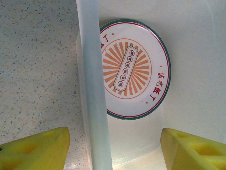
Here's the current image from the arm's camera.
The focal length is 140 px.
Input: Give the distance from the end effector fingertips to the bin at (90,71).
Output: Approximately 0.046 meters.
